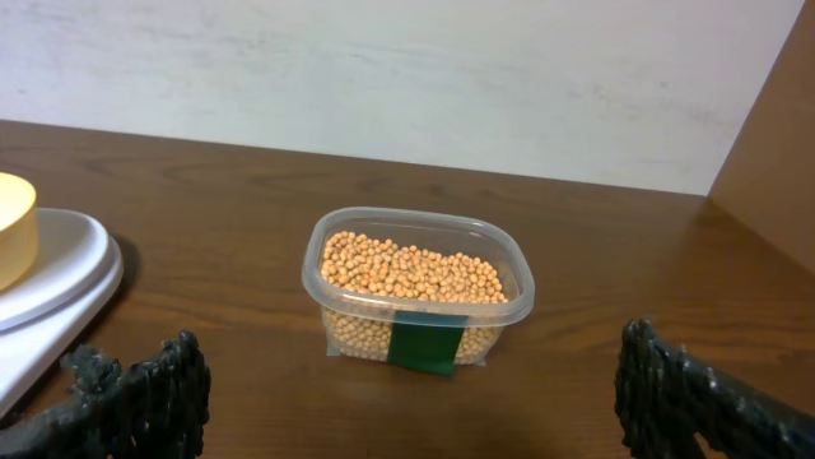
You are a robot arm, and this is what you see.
Q1. How far laterally do the gripper fingers have to travel to be aligned with the scale at pixel [55, 298]?
A1. Left by 22.9 centimeters.

Q2. Compute the depth of the green label at pixel [423, 348] in camera coordinates.
A2. 27.6 centimeters.

Q3. The yellow scoop at pixel [18, 195] on the left side of the tool?
A3. Yes.

